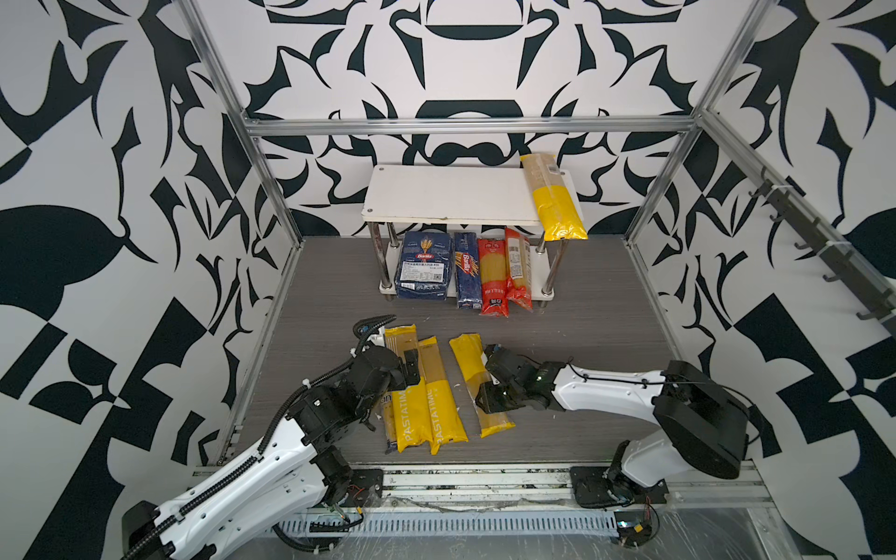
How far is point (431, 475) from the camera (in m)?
0.781
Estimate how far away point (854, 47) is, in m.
0.593
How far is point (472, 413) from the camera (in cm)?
85.7
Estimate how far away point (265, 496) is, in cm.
55.6
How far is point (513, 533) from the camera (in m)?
0.703
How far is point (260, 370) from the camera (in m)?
0.955
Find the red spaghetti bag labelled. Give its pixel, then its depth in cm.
(517, 250), 105.3 cm
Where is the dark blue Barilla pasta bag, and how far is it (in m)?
(423, 257), 0.996 m
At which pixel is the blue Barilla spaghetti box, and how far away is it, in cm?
(466, 248), 106.6 cm
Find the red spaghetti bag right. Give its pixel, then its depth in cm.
(493, 275), 101.6 cm
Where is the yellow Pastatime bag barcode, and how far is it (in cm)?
(558, 212), 77.2 cm
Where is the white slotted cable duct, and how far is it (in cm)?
(358, 523), 70.9 cm
